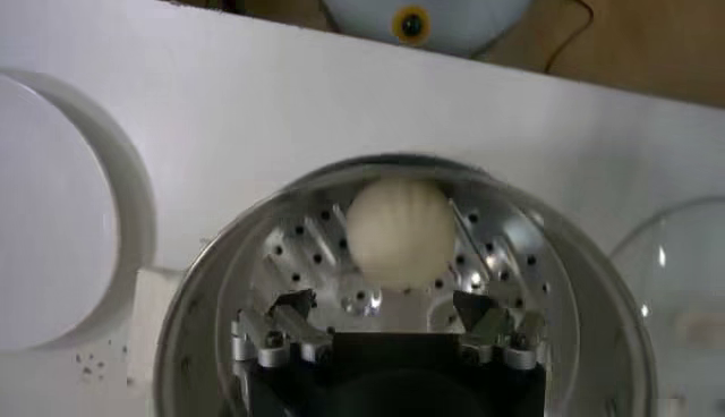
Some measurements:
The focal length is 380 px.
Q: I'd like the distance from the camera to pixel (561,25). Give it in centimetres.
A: 106.3 centimetres.
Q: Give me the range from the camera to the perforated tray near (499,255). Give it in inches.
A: 10.7 inches.
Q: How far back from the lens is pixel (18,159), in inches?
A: 16.5 inches.
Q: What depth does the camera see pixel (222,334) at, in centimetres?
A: 28.6 centimetres.
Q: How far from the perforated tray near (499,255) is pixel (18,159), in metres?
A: 0.517 metres.
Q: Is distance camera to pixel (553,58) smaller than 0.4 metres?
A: Nope.
